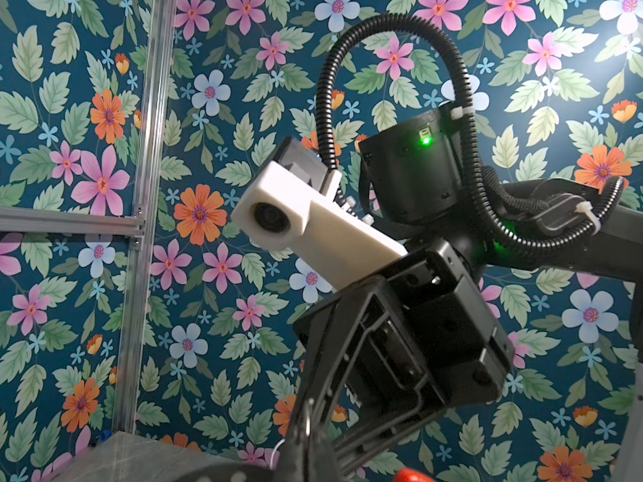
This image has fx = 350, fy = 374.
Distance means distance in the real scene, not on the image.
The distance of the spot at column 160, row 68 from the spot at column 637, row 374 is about 0.90 m.
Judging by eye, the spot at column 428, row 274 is 0.17 m from the camera.
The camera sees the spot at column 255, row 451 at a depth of 0.73 m.
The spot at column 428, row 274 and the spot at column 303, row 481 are 0.12 m apart.
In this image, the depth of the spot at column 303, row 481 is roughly 0.07 m.
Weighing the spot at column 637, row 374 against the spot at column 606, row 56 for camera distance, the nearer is the spot at column 637, row 374.
